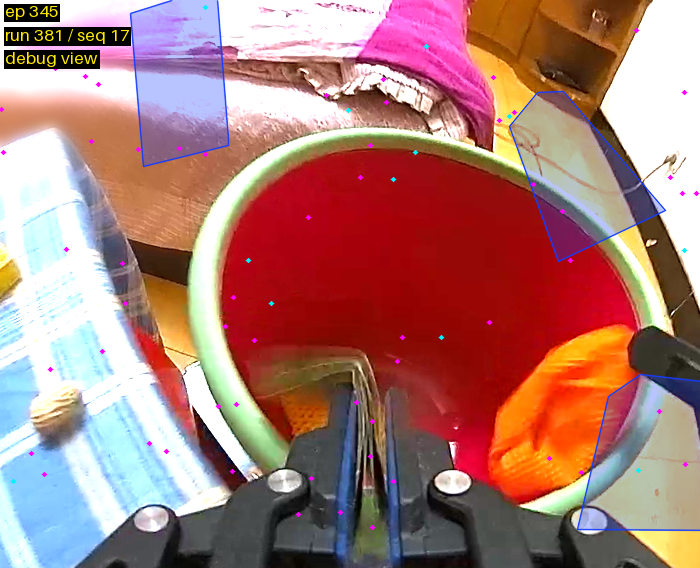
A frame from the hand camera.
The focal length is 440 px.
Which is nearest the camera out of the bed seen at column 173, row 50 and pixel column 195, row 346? Pixel column 195, row 346
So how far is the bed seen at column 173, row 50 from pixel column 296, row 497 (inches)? Roughly 26.8 inches
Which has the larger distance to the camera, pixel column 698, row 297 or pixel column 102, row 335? Pixel column 698, row 297
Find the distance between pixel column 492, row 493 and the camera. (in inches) Roughly 2.8 inches
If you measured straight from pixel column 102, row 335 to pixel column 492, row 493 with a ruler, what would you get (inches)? Roughly 7.3 inches
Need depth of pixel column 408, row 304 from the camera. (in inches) Roughly 14.3 inches
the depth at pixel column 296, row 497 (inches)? Roughly 2.9 inches
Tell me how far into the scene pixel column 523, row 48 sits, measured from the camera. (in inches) Roughly 83.7 inches
